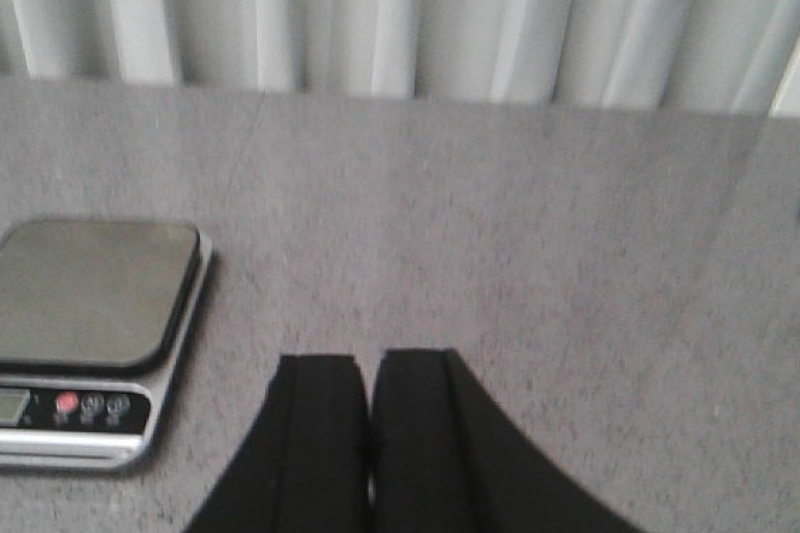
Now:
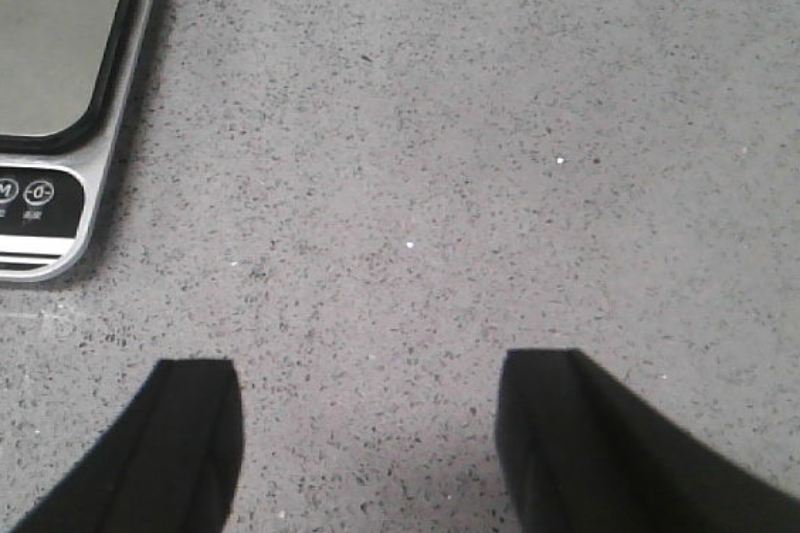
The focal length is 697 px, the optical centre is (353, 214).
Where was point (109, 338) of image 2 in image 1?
[160, 515]
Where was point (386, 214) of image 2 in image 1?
hidden
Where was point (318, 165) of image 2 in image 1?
hidden
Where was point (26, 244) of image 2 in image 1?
[107, 441]
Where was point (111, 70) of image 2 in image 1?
[174, 320]
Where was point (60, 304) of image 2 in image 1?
[123, 490]
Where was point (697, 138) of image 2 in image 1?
[604, 366]
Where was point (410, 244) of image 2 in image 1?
hidden
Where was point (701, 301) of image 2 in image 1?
[615, 485]
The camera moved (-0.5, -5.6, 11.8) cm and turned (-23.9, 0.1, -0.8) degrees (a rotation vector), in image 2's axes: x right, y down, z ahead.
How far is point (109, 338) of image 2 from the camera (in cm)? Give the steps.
Same point in image 1: (160, 515)
Lens distortion: small
Without the rotation = (160, 515) rotated by (23.9, -0.1, 0.8) degrees = (173, 205)
Disparity in y = 205 - 338 = -133 px
Pixels from centre = 205 - 214 = -9 px
Depth = (focal length × move down - pixels from centre × move ahead) / disparity = (697 × (-5.6) - (-9) × 11.8) / (-133) = (-3903.2 - (-106.2)) / (-133) = -3797 / (-133) = 28.5 cm
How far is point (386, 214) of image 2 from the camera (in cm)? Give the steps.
Same point in image 1: hidden, so can't triangulate
Depth by eye ≈ 31.7 cm
